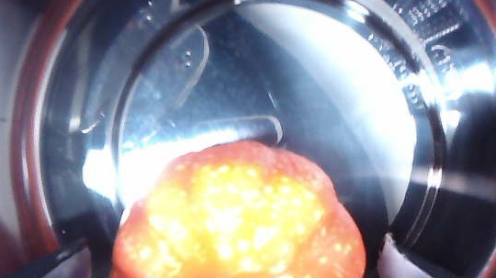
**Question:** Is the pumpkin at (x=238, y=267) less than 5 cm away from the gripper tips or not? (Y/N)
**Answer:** Y

